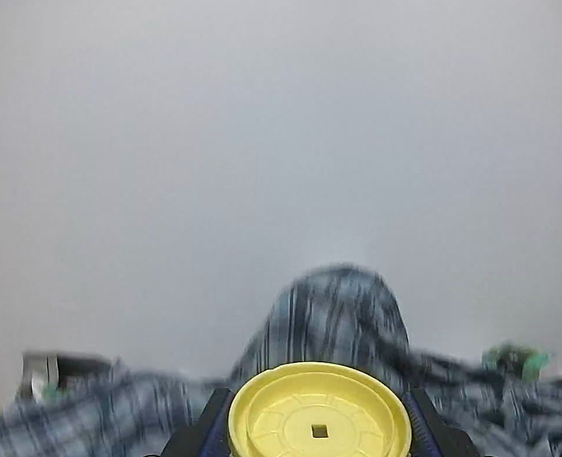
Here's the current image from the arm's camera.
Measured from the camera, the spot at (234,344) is 60.7cm away.
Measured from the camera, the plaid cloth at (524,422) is 36.4cm away.
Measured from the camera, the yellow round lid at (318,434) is 9.3cm away.
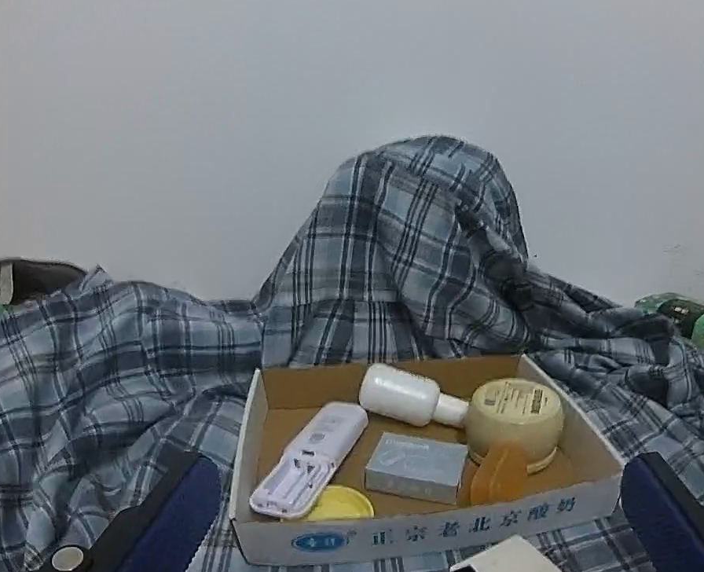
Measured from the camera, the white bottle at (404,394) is 37.3cm away.
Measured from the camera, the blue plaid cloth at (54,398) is 34.0cm away.
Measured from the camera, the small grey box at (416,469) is 30.3cm away.
